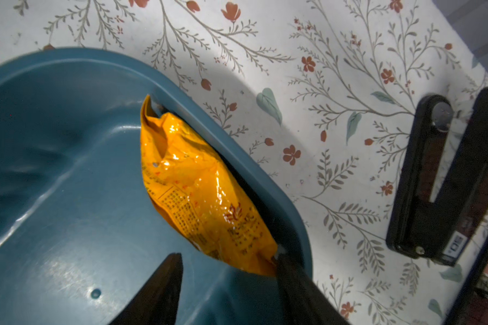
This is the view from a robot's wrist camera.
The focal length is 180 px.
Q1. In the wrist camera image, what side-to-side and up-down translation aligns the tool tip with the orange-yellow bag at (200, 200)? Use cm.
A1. The offset is 1.7 centimetres left and 2.7 centimetres up.

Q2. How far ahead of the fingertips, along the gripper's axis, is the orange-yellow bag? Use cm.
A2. Roughly 1.4 centimetres.

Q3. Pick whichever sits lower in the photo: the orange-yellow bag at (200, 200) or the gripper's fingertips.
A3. In the photo, the gripper's fingertips appear lower than the orange-yellow bag at (200, 200).

